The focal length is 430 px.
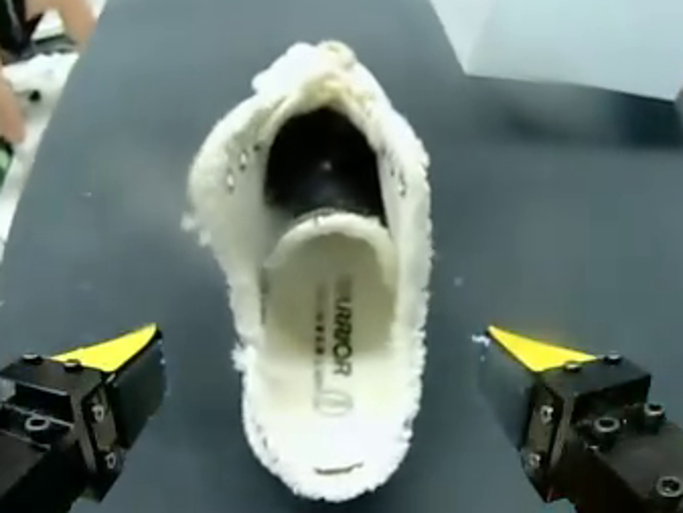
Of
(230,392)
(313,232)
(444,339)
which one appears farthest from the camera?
(444,339)

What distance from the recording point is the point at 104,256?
23.3cm

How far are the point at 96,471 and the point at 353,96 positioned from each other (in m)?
0.183

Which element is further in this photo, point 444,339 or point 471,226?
point 471,226

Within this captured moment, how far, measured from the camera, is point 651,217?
283 millimetres

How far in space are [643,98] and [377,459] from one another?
17.62 inches

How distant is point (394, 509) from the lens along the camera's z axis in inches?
7.23

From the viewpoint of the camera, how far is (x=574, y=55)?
32.3 centimetres

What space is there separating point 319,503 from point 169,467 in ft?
0.243

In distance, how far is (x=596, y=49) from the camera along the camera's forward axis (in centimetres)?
31.5

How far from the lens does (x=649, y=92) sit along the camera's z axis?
36.2 centimetres

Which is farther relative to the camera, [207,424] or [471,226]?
[471,226]

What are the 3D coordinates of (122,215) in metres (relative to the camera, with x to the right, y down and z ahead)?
(-0.139, -0.022, 0.248)

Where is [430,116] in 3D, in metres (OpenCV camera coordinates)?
(0.069, -0.105, 0.311)

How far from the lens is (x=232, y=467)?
187 millimetres

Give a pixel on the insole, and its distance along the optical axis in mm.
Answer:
[327,335], 202 mm

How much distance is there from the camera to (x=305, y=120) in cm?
20.4

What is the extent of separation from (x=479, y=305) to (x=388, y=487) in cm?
11.4
